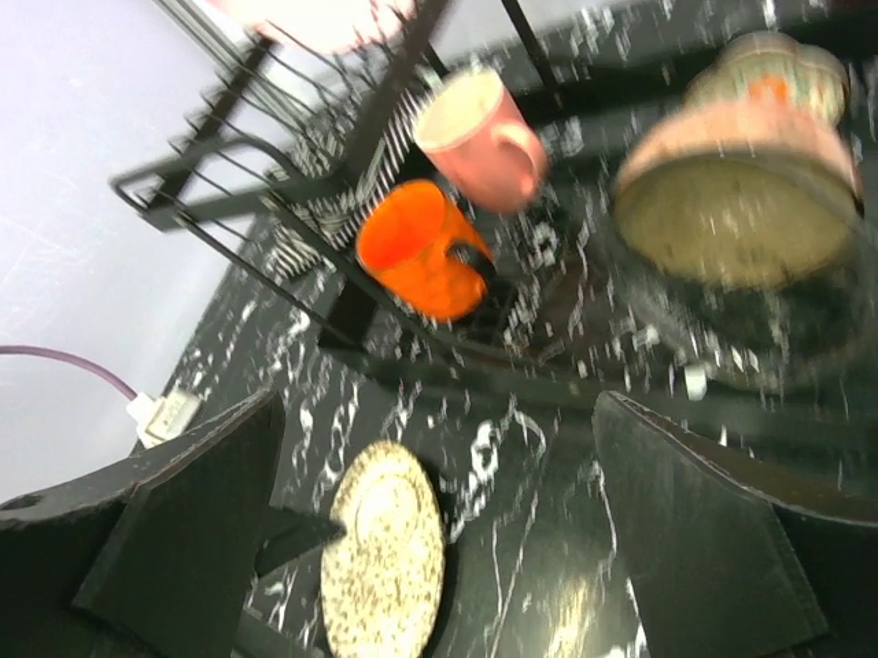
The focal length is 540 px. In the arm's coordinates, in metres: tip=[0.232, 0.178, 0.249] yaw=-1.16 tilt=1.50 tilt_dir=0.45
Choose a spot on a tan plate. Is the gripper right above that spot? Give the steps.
Tan plate: pixel (382, 575)
Spot straight below the gripper: (668, 563)
Offset right in the picture ~ -0.206 m
Offset up in the picture ~ 0.016 m, ignoring height (the point only appears below the landing spot because of the viewpoint)
Picture right, in the arm's axes = (cos(yaw), sin(yaw)) = (cos(-1.16), sin(-1.16)) = (0.399, -0.917)
Picture up, in the arm's axes = (-sin(yaw), cos(yaw)) = (0.917, 0.399)
Move = offset right * picture right + offset up * picture up = -0.206 * (0.399, -0.917) + 0.016 * (0.917, 0.399) = (-0.068, 0.195) m
New position = tip + move = (0.232, 0.178) + (-0.068, 0.195) = (0.164, 0.373) m
Length of the move = sqrt((-0.068)**2 + 0.195**2) = 0.207 m
Lined up (within 0.02 m)? 0.207 >= 0.02, so no
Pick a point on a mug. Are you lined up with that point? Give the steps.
Mug: pixel (421, 250)
Spot straight below the gripper: (668, 563)
Offset right in the picture ~ -0.094 m
Offset up in the picture ~ 0.207 m
Picture right, in the arm's axes = (cos(yaw), sin(yaw)) = (cos(-1.16), sin(-1.16)) = (0.399, -0.917)
Picture up, in the arm's axes = (-sin(yaw), cos(yaw)) = (0.917, 0.399)
Move = offset right * picture right + offset up * picture up = -0.094 * (0.399, -0.917) + 0.207 * (0.917, 0.399) = (0.152, 0.169) m
New position = tip + move = (0.232, 0.178) + (0.152, 0.169) = (0.384, 0.347) m
Length of the move = sqrt(0.152**2 + 0.169**2) = 0.227 m
Lined up (within 0.02 m)? 0.227 >= 0.02, so no
